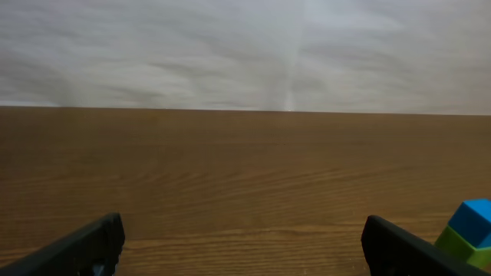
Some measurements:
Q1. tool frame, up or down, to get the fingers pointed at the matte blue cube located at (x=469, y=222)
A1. down

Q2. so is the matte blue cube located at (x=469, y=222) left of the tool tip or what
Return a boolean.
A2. False

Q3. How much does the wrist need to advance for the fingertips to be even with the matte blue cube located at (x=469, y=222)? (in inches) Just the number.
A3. 3.9

